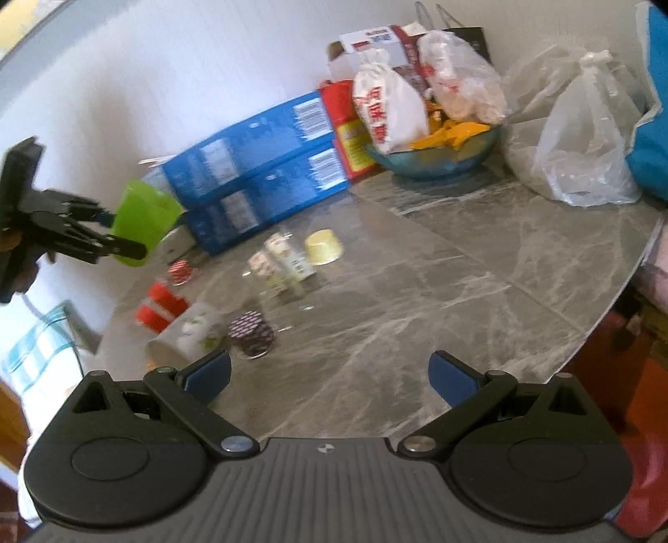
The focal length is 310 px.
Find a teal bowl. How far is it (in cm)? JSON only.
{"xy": [437, 163], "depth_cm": 41.5}
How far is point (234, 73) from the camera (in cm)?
63.4
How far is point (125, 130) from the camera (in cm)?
59.5
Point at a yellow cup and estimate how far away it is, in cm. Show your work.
Location: (323, 246)
Edge pixels: (319, 231), (328, 263)
Apparent size = sqrt((328 - 319)^2 + (263 - 231)^2) = 33 px
Physical size ≈ 4.5 cm
Depth = focal length * physical size / apparent size = 310 * 4.5 / 33 = 42.3 cm
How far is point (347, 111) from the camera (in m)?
0.541
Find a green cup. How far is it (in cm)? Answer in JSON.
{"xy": [147, 214], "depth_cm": 26.2}
